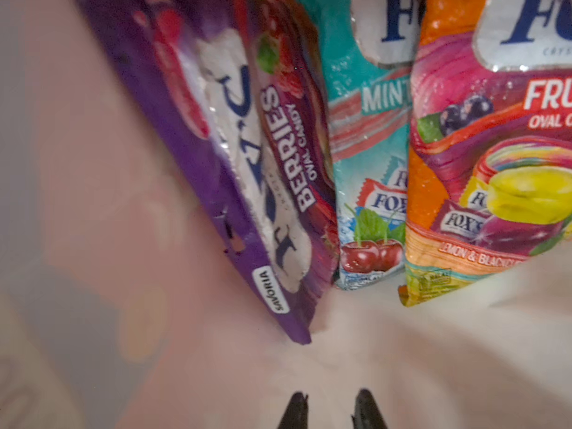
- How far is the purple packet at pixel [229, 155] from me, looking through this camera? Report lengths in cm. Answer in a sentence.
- The purple packet at pixel [229, 155] lies at roughly 9.7cm from the camera.
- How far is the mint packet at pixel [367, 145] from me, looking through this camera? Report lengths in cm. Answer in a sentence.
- The mint packet at pixel [367, 145] lies at roughly 12.7cm from the camera.
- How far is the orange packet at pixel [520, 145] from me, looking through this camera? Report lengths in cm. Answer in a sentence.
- The orange packet at pixel [520, 145] lies at roughly 11.4cm from the camera.
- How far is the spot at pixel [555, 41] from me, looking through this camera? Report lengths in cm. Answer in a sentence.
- The spot at pixel [555, 41] lies at roughly 9.8cm from the camera.
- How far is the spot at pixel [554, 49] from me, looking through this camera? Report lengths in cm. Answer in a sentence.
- The spot at pixel [554, 49] lies at roughly 9.9cm from the camera.
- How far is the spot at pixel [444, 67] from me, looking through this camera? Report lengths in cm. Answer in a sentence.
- The spot at pixel [444, 67] lies at roughly 10.7cm from the camera.
